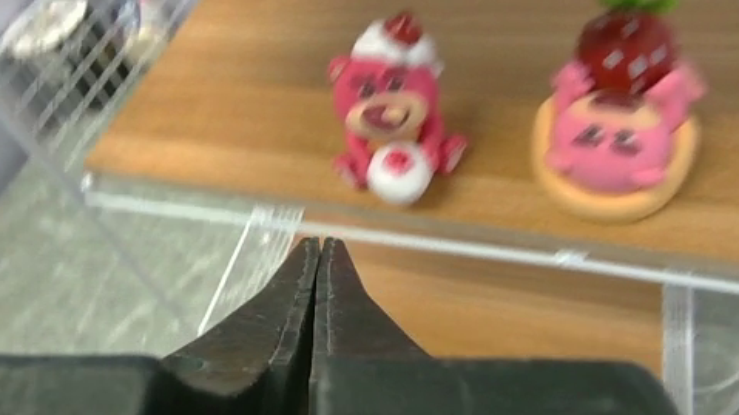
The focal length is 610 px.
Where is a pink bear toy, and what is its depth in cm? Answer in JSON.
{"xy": [613, 139], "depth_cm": 18.7}
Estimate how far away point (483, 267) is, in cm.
47.2
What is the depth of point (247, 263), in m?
0.538
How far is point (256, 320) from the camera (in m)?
0.092
